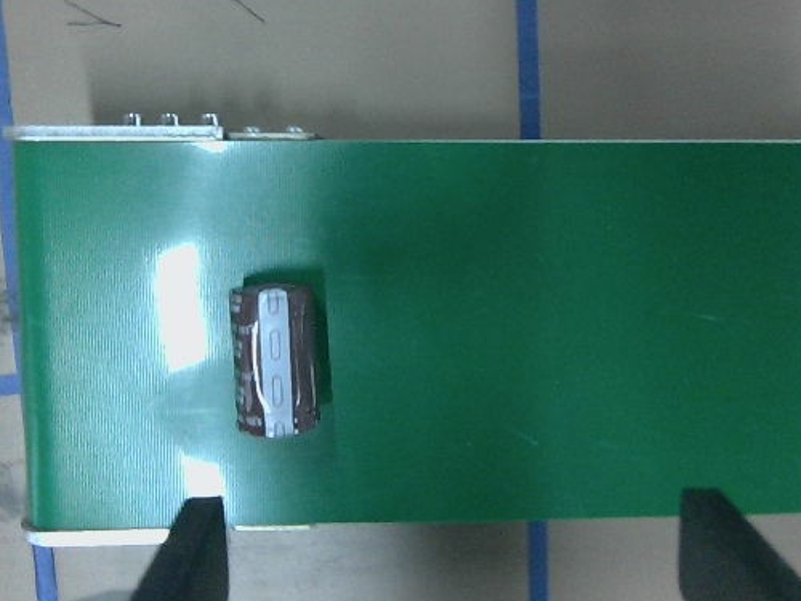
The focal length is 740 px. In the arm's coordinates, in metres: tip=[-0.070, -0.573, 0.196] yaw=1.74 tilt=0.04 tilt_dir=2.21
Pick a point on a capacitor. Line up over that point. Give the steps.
Capacitor: at (273, 313)
Going straight down, the gripper lands at: (407, 359)
Gap right in the picture ≈ -0.051 m
Gap up in the picture ≈ 0.021 m
Picture right, in the arm's axes = (cos(yaw), sin(yaw)) = (cos(1.74), sin(1.74)) = (-0.168, 0.986)
Picture up, in the arm's axes = (-sin(yaw), cos(yaw)) = (-0.986, -0.168)
Move = gap right · picture right + gap up · picture up = -0.051 · (-0.168, 0.986) + 0.021 · (-0.986, -0.168) = (-0.012, -0.054) m
Goal = tip + move = (-0.070, -0.573) + (-0.012, -0.054) = (-0.082, -0.627) m
Distance to move = √((-0.012)² + (-0.054)²) = 0.055 m
Lined up before moving (within 0.02 m)? 0.055 ≥ 0.02, so no
